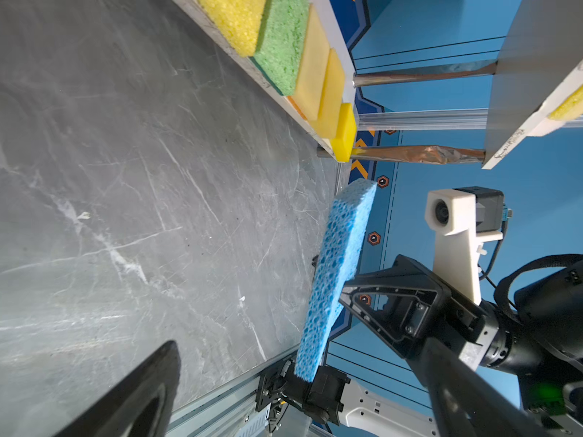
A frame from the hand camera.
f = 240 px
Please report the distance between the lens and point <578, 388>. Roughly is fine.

approximately 19 cm

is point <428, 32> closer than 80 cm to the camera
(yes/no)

yes

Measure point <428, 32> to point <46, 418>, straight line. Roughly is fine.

approximately 85 cm

